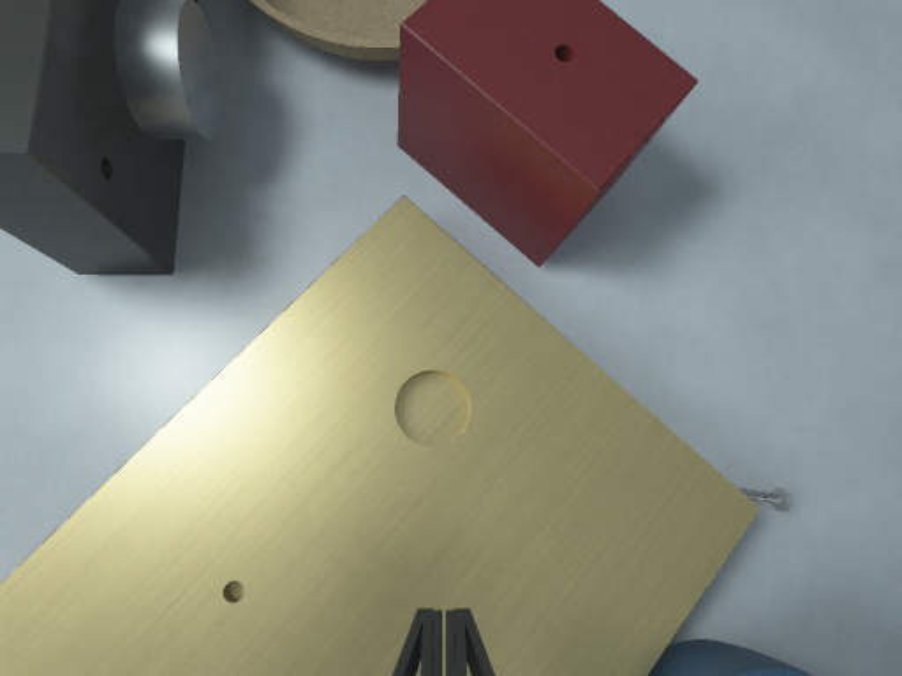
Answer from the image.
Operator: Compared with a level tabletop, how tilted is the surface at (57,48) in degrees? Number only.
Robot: 90
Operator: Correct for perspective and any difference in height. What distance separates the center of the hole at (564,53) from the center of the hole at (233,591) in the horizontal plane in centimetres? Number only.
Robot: 20.6
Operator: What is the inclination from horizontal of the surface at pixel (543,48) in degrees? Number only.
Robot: 0
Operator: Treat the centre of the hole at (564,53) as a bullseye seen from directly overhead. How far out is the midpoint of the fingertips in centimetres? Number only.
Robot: 17.2
